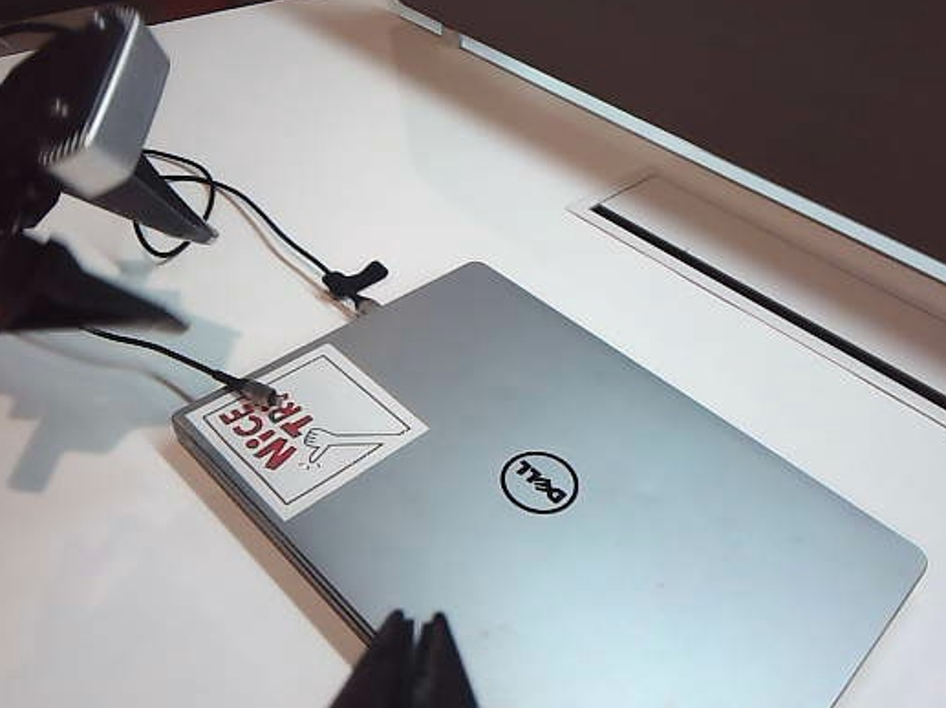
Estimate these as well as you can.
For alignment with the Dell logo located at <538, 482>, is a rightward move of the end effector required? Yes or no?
yes
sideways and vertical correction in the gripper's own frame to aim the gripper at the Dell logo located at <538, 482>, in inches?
right 0.9 inches, down 8.2 inches
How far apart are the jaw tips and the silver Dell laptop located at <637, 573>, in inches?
12.3 inches
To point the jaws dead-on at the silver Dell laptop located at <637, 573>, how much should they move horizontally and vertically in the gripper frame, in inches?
right 2.7 inches, down 8.7 inches
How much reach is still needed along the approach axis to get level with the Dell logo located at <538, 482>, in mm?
259 millimeters
